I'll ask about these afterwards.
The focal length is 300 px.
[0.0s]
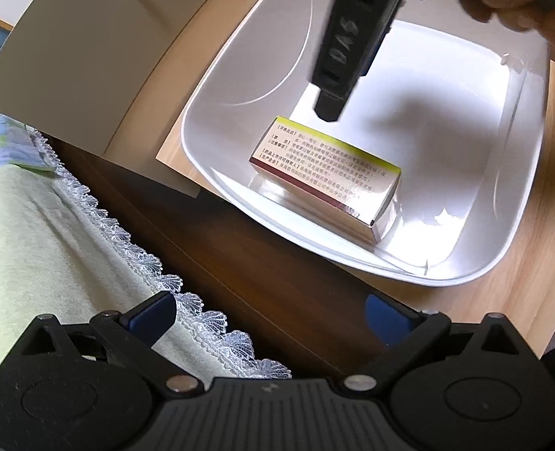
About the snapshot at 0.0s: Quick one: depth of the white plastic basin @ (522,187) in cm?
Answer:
11.4cm
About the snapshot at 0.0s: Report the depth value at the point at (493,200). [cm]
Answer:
16.8cm
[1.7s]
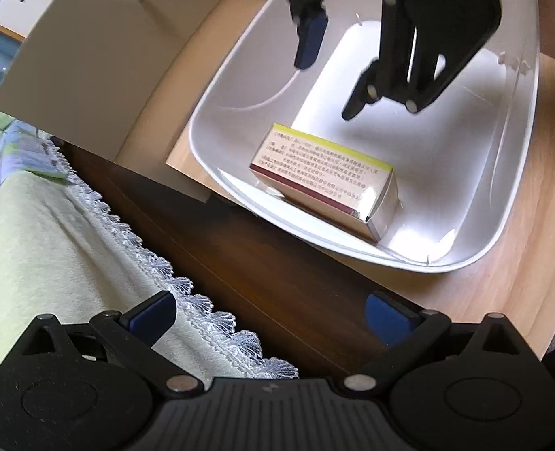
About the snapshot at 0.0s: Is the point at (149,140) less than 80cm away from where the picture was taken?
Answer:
Yes
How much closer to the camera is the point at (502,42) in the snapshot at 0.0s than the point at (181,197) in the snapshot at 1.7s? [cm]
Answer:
47.0cm
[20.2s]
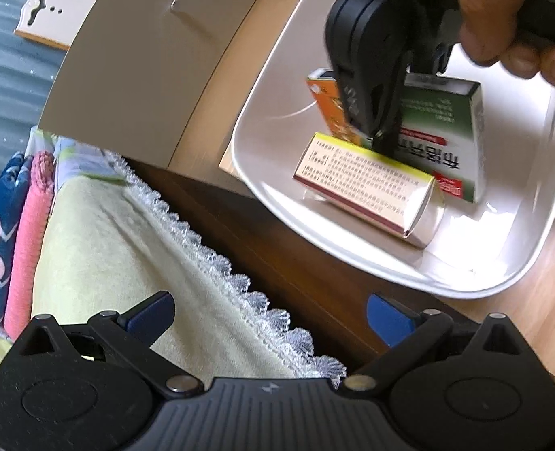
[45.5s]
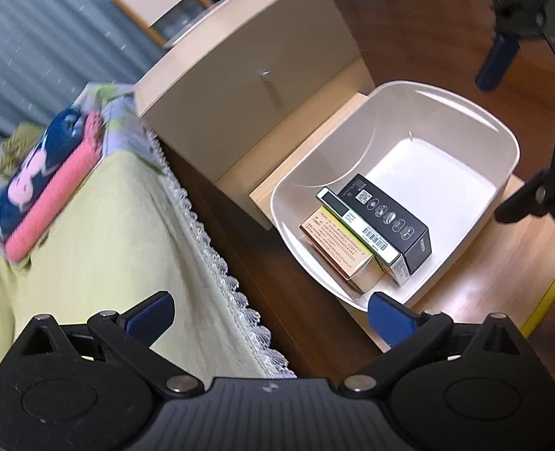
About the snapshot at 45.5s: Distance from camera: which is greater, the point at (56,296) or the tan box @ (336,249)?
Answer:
The point at (56,296)
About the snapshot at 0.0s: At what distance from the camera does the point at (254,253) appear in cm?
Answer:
51.3cm
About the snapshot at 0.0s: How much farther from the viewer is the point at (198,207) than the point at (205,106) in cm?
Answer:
37.8cm
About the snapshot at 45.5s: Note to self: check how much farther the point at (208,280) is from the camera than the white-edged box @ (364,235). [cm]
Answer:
23.0cm
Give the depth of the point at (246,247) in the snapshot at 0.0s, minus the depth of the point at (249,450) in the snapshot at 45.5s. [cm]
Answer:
48.0cm
